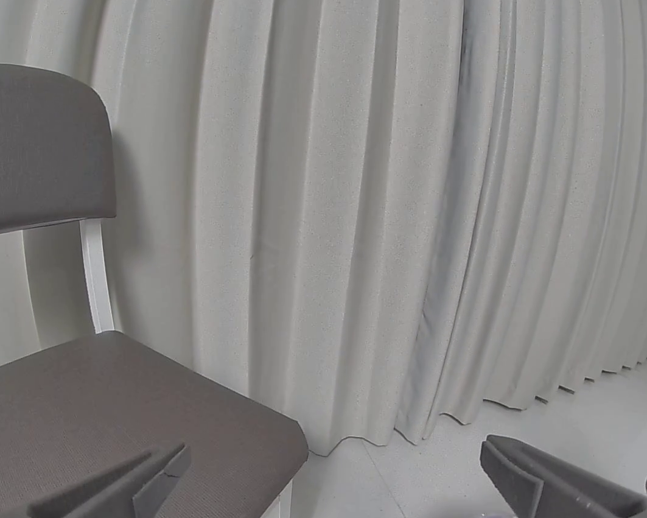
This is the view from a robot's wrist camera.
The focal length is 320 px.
> Along the viewing direction, how far away is pixel (x=202, y=368)?
~0.675 meters
> Along the viewing direction, how far away is pixel (x=534, y=417)?
~0.926 meters
> Along the viewing direction, how far away is pixel (x=512, y=109)?
~0.700 meters
> Along the viewing direction, how far away is pixel (x=273, y=10)?
~0.464 meters
